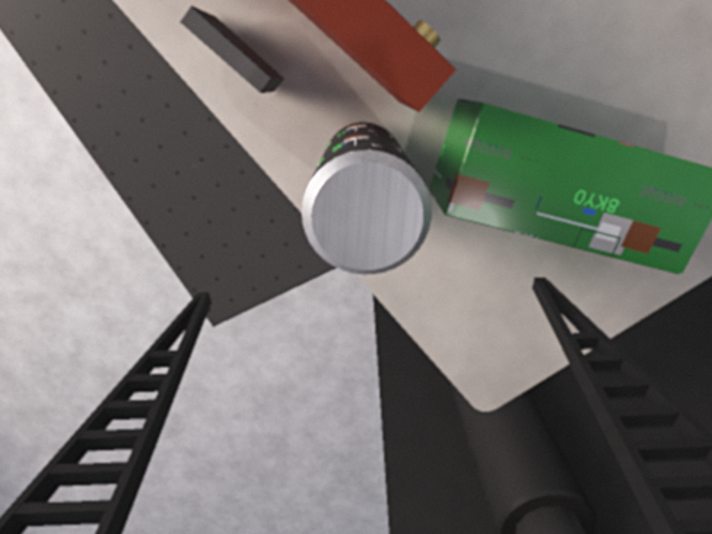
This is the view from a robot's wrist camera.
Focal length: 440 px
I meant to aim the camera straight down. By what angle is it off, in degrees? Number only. 24
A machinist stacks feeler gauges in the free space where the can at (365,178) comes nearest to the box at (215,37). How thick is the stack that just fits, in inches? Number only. 1.9
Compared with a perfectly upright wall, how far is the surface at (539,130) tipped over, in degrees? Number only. 90
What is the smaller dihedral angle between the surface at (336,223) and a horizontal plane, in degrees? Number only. 0
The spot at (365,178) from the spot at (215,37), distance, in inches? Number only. 5.3
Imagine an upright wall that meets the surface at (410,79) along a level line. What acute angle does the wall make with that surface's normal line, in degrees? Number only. 0
